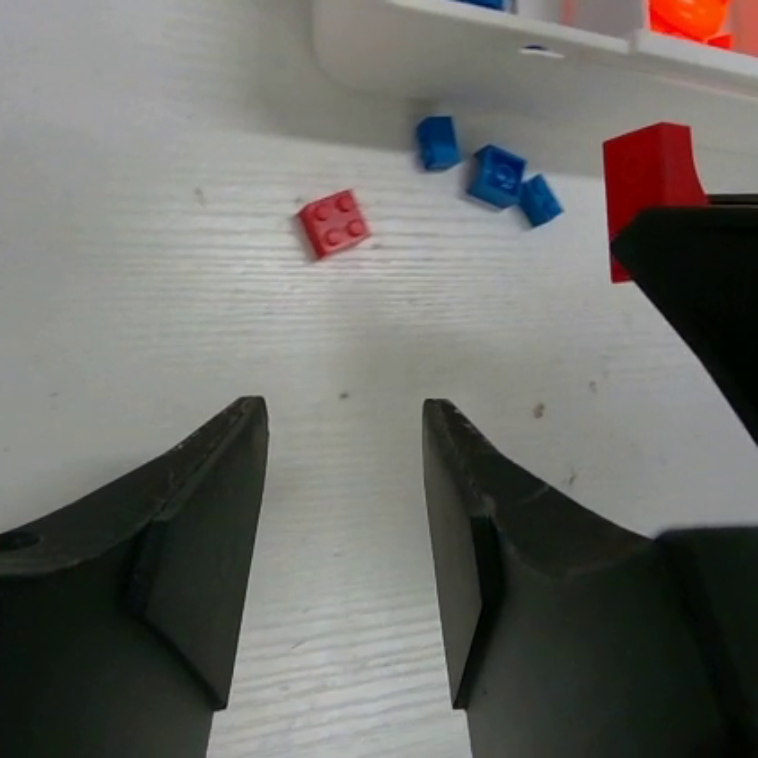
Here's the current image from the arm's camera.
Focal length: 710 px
> Should someone behind the camera, looking the same way, grab the loose blue legos with their right or left hand if they want to reach across their body?
left
> To tow the loose blue legos over to the held red lego near column 649, row 182, which way should the robot drag it, right or left?
right
> To place a caption next to the held red lego near column 649, row 182 inside the gap between the held red lego near column 649, row 182 and the gripper, should it sit to the right or left of the held red lego near column 649, row 182?
left
> If the camera's view of one object were obstructed by the other after lining them up, which would be getting obstructed, the held red lego near column 649, row 182 or the small red brick near column 334, row 223?
the small red brick
